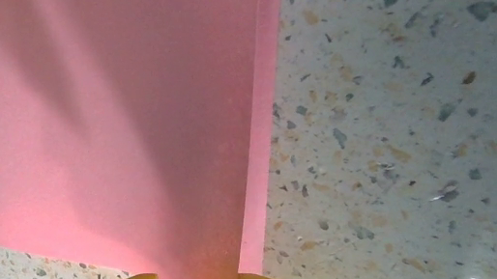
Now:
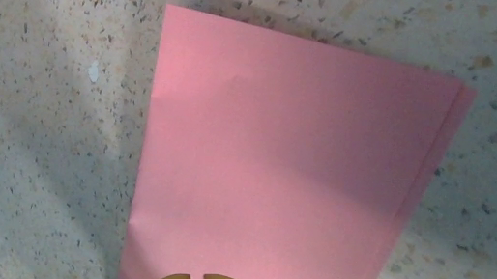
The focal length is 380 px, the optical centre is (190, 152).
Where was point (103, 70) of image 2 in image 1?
out of view
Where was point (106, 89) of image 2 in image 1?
out of view
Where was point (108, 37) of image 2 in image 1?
out of view
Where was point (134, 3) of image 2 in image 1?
out of view
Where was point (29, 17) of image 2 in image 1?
out of view
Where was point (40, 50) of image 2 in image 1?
out of view
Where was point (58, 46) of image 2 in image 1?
out of view
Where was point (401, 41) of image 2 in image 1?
out of view
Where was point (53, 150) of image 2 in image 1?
out of view
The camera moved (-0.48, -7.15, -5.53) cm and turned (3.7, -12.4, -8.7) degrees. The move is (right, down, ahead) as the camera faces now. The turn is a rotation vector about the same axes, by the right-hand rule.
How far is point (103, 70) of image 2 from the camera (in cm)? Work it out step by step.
Same point in image 1: out of view, so can't triangulate
Depth by eye ~ 17.8 cm
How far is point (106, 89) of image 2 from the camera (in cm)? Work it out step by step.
Same point in image 1: out of view, so can't triangulate
Depth by eye ~ 17.9 cm
